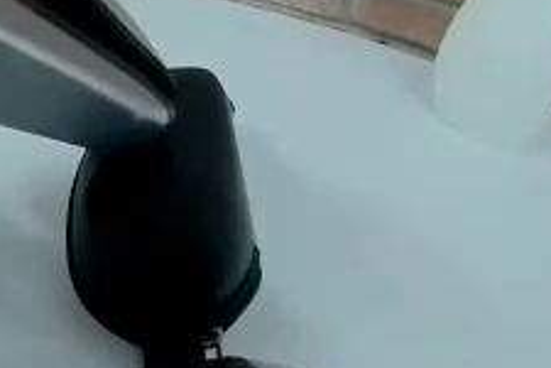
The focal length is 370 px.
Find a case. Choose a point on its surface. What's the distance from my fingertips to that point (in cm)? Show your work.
Where the fingertips would meet: pixel (206, 357), depth ≈ 10.7 cm
Case: pixel (165, 214), depth ≈ 13.0 cm
Forward = object depth - fingertip depth = 13.0 - 10.7 = 2.3 cm
Right of the fingertips ≈ -1.6 cm
Down from the fingertips ≈ -4.2 cm
Total distance = √(forward² + right² + down²) = √(2.3² + (-1.6)² + (-4.2)²) = 5.0 cm
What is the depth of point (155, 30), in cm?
40.6
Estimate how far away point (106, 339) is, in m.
0.136
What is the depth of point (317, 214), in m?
0.195
